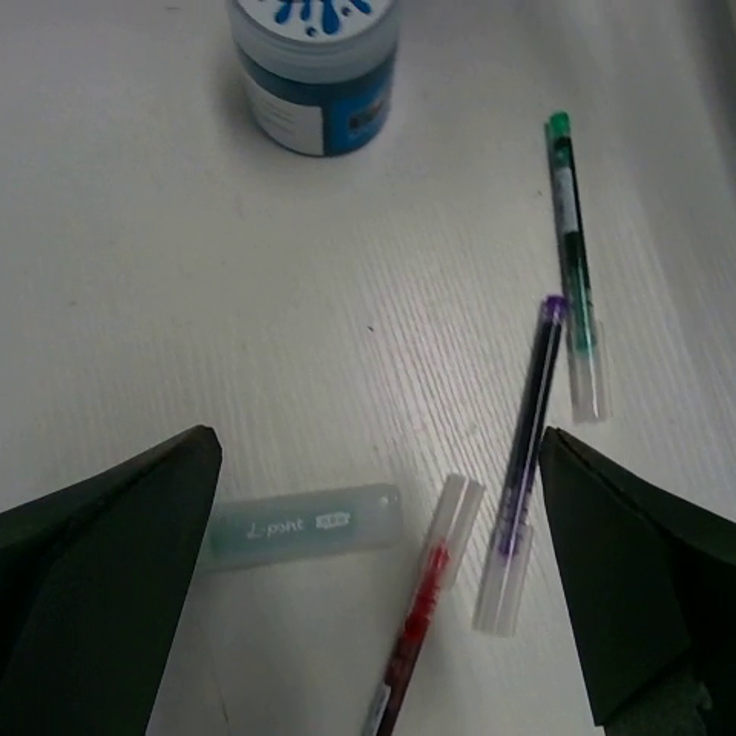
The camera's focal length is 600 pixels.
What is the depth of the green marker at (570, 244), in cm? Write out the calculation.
Physical size ≈ 14.1 cm
Opposite edges: (555, 114), (592, 420)
Apparent size = √((592 − 555)² + (420 − 114)²) = 308 px
Depth = focal length × physical size ÷ apparent size = 600 × 14.1 ÷ 308 = 27.5 cm
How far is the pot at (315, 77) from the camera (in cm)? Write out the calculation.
Physical size ≈ 5.6 cm
Opposite edges: (246, 78), (391, 78)
Apparent size = 391 − 246 = 145 px
Depth = focal length × physical size ÷ apparent size = 600 × 5.6 ÷ 145 = 23.2 cm
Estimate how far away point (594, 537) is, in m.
0.112
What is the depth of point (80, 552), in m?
0.087
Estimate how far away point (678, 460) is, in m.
0.258
